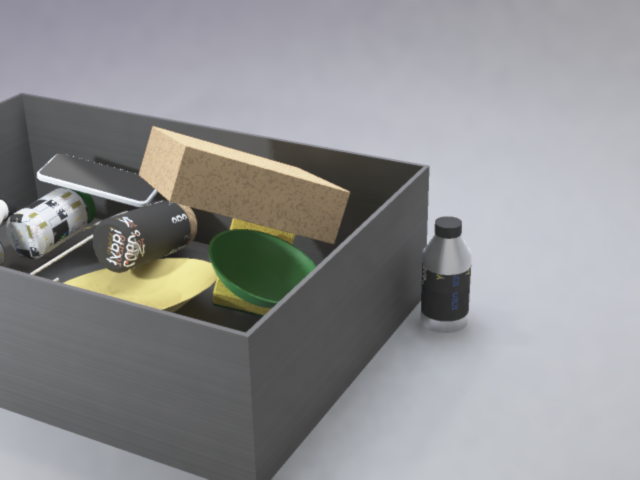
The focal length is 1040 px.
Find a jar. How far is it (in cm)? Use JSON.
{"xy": [143, 235], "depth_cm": 123.7}
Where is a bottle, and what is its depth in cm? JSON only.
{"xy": [446, 278], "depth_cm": 115.0}
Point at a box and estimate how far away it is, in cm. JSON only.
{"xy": [242, 186], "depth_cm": 103.4}
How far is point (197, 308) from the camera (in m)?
1.234
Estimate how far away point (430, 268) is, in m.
1.154
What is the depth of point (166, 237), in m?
1.274
